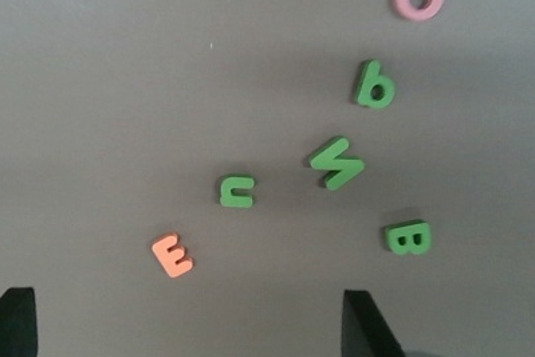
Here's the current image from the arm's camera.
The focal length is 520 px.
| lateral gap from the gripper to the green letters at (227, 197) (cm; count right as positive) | 1.4 |
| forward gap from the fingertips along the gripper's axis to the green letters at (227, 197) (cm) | 22.2 |
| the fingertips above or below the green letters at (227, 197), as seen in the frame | below |
